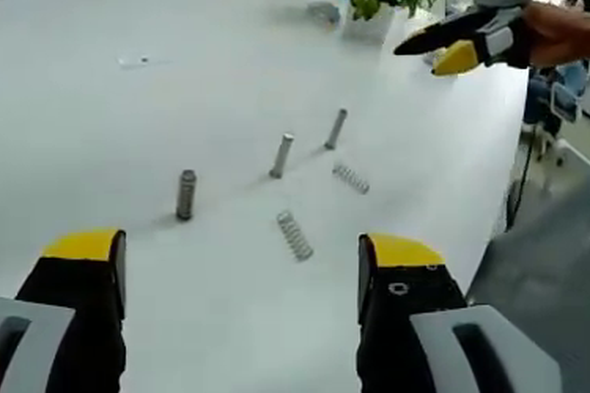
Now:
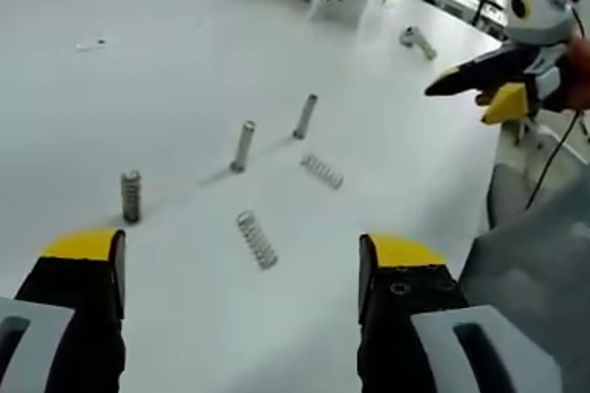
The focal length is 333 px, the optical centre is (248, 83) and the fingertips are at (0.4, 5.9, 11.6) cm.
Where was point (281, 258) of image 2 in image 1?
[316, 254]
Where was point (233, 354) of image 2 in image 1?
[264, 355]
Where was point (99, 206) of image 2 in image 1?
[150, 205]
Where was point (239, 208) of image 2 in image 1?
[279, 208]
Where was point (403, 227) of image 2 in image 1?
[419, 230]
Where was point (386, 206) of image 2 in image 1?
[408, 212]
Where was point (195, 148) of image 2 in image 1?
[235, 156]
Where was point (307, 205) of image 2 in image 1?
[338, 208]
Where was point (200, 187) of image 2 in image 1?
[242, 191]
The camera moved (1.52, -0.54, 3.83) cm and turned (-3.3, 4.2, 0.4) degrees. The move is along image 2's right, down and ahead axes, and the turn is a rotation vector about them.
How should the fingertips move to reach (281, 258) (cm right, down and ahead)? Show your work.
In image 1: (316, 254)
Lens distortion: large, but it has little effect on this depth
With the camera's turn undone = (316, 254) rotated by (3.3, -4.2, -0.4) degrees = (290, 228)
Parallax in y = 228 − 258 = -30 px
Pixels from centre = 228 − 83 = 145 px
Depth = (focal length × move down − pixels from centre × move ahead) / parallax = (333 × (-0.54) − 145 × 3.83) / (-30) = (-179.82 − 555.35) / (-30) = -735.17 / (-30) = 24.5 cm
Right of the camera ≈ 2.7 cm
Down from the camera ≈ 14.3 cm
Offset = (right, down, depth) − fingertips = (2.7, 14.3, 24.5) − (0.4, 5.9, 11.6) = (2.3, 8.4, 12.9) cm
Between the fingers? no
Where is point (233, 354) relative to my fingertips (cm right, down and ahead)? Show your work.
In image 1: (264, 355)
Lens distortion: too large to triangulate
Depth by eye ≈ 17.2 cm
Right of the camera ≈ -1.0 cm
Down from the camera ≈ 18.6 cm
Offset = (right, down, depth) − fingertips = (-1.0, 18.6, 17.2) − (0.4, 5.9, 11.6) = (-1.4, 12.7, 5.6) cm
Between the fingers? no
